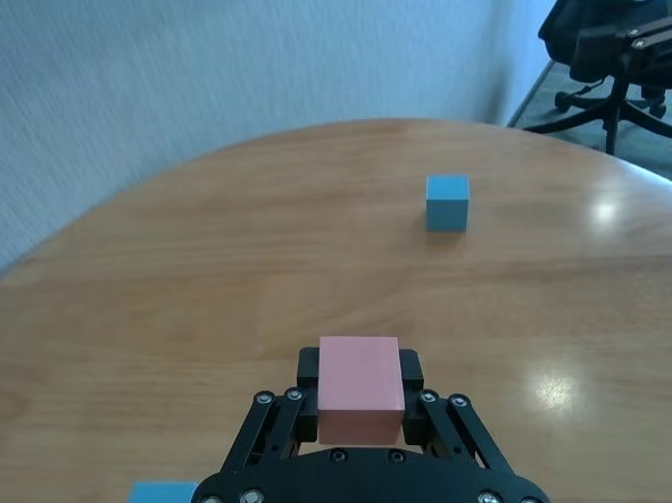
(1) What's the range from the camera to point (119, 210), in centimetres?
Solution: 42.5 centimetres
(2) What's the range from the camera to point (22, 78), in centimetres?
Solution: 35.6 centimetres
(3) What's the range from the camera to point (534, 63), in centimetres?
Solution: 196.8 centimetres
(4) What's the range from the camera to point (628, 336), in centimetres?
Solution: 25.4 centimetres
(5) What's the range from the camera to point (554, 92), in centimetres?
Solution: 205.6 centimetres
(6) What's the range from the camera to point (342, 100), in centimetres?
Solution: 76.1 centimetres
